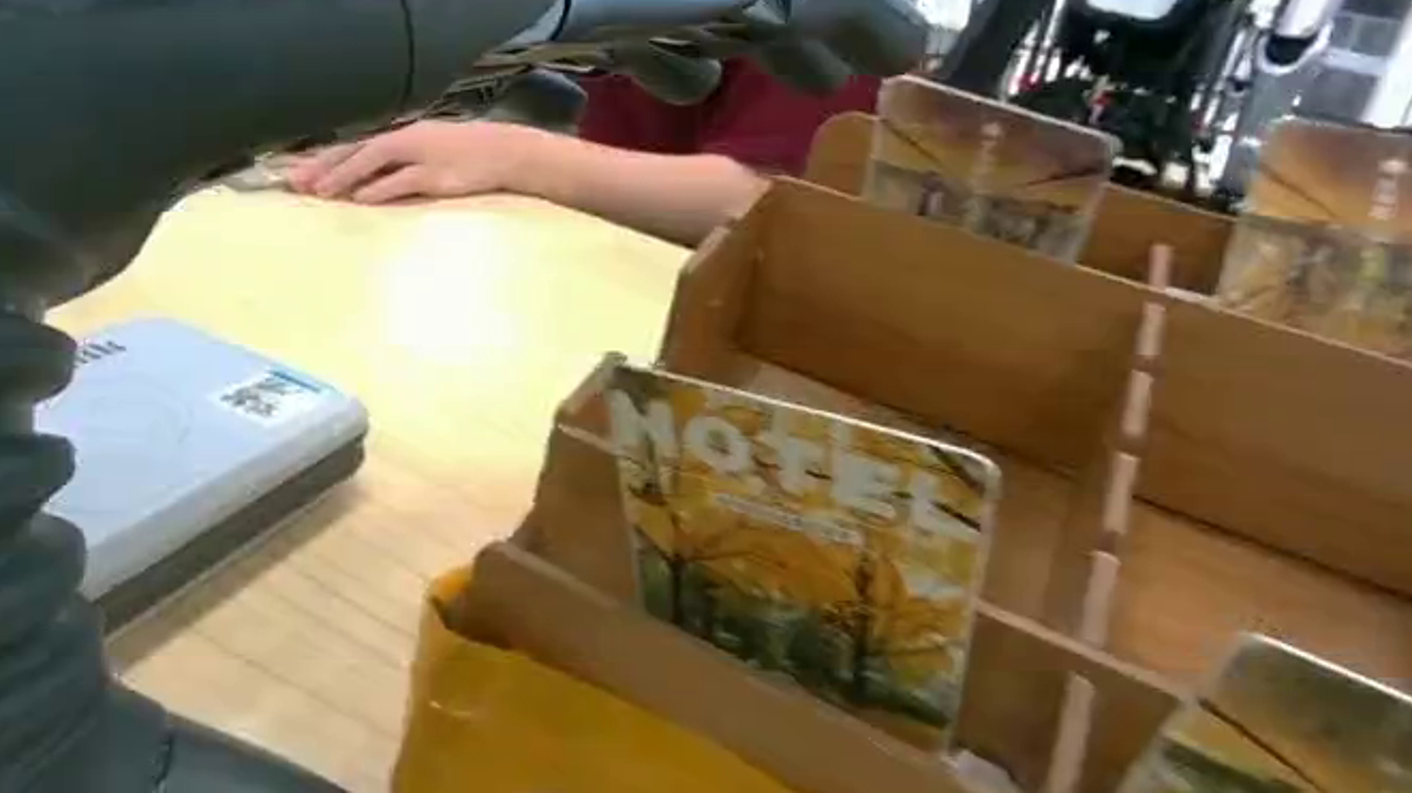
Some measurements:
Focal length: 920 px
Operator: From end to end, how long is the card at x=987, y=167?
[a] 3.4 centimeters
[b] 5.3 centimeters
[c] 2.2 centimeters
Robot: [b]
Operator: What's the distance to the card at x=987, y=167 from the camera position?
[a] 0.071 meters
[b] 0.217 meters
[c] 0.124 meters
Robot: [b]
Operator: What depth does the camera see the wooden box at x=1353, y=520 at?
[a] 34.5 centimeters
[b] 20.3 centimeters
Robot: [b]
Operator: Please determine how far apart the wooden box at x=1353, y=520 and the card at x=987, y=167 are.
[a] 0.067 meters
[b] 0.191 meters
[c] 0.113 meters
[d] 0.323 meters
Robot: [c]
